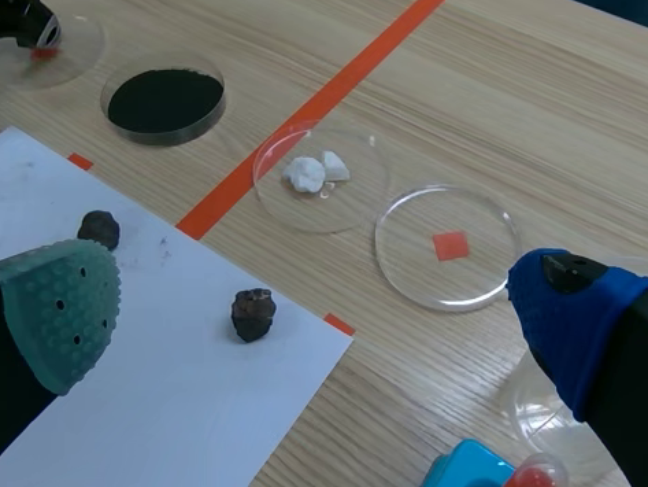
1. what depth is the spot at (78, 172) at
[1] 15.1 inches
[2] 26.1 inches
[1] 15.1 inches
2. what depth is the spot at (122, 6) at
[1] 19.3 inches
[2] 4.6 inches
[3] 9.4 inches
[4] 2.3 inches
[1] 19.3 inches
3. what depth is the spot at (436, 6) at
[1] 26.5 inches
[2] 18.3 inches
[2] 18.3 inches
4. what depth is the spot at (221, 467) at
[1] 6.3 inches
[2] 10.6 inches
[2] 10.6 inches
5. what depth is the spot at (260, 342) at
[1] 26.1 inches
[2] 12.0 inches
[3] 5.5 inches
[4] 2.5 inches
[2] 12.0 inches
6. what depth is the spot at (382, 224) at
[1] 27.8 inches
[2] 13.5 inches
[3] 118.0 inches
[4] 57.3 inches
[2] 13.5 inches
